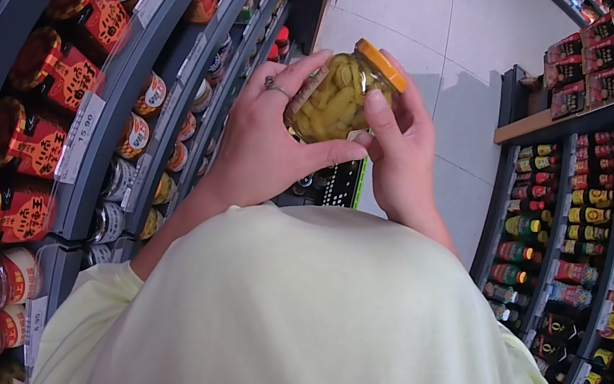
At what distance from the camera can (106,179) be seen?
14.97 inches

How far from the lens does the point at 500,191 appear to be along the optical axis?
4.856ft

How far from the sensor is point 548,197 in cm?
120.0

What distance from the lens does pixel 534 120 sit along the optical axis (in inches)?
51.88

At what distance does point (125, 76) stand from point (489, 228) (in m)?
1.695

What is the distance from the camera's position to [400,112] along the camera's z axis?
27.1 centimetres

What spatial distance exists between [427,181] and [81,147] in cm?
35.1

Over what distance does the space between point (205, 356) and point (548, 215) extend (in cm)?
164.6

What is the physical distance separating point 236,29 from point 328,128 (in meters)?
0.608

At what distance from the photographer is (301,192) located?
127.5 centimetres

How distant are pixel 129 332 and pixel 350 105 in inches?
8.60

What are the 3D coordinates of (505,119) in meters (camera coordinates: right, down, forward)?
(1.216, -0.467, 1.594)

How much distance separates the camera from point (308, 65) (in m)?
0.234

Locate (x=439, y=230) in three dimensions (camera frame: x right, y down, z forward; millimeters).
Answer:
(123, 33, 270)

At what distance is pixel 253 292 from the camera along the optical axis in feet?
0.554

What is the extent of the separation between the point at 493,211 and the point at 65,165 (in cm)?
176.6

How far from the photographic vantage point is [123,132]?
386 mm

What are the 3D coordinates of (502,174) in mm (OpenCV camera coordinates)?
(1096, -120, 1498)
